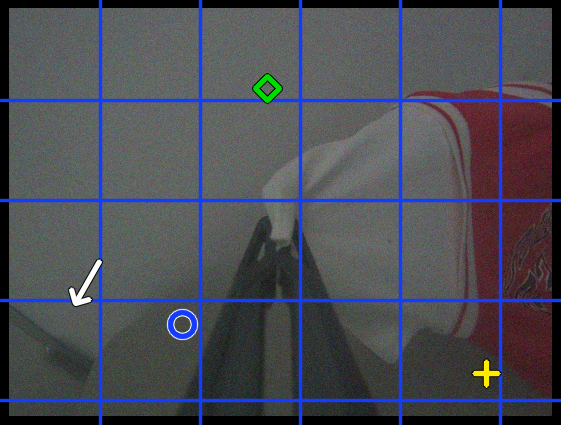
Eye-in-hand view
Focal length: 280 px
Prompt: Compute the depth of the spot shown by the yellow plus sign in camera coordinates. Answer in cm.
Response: 29.4 cm

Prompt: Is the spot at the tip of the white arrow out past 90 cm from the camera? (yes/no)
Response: No

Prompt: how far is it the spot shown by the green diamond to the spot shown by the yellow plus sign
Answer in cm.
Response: 53.2 cm

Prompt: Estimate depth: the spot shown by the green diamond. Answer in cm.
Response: 51.7 cm

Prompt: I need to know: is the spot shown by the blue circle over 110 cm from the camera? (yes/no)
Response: No

